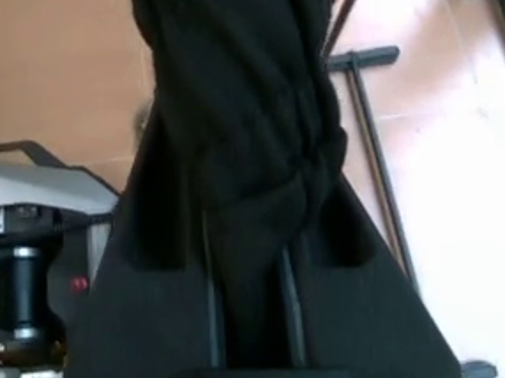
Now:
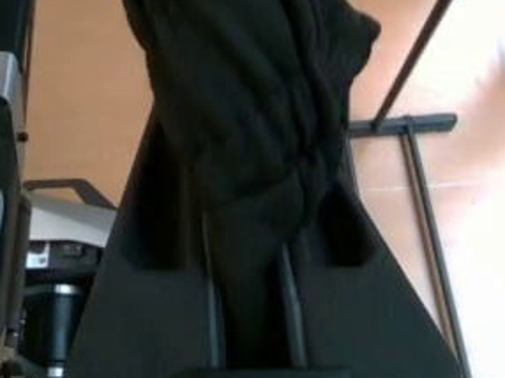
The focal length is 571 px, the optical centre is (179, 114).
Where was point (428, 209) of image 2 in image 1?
[375, 141]
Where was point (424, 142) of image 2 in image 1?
[368, 76]
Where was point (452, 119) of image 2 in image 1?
[395, 52]
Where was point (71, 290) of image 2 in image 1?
[30, 252]
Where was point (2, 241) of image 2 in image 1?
out of view
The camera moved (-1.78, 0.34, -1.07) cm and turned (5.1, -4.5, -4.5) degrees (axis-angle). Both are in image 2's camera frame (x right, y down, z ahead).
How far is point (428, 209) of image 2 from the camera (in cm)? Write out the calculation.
Match in image 1: (375, 141)
Lens distortion: small
Without the rotation = (375, 141) rotated by (-5.1, 4.5, 4.5) degrees = (424, 212)
Parallax in x = 424 - 428 = -4 px, too small to triangulate
Depth by eye ≈ 135.5 cm
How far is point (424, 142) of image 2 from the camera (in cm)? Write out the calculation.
Match in image 1: (368, 76)
Lens distortion: small
Without the rotation = (368, 76) rotated by (-5.1, 4.5, 4.5) degrees = (419, 144)
Parallax in x = 419 - 424 = -5 px, too small to triangulate
Depth by eye ≈ 143.9 cm
